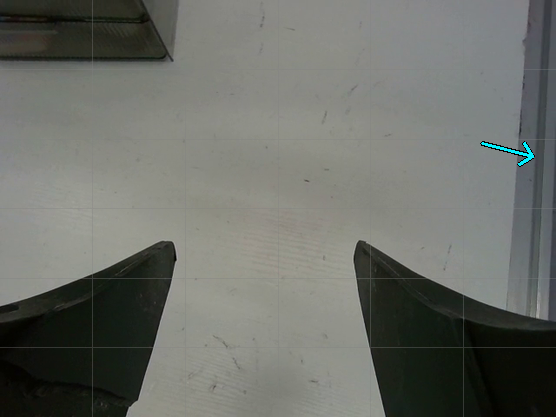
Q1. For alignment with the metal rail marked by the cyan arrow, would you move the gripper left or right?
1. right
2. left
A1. 1.

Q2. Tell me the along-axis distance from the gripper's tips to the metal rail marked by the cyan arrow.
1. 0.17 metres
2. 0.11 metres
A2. 1.

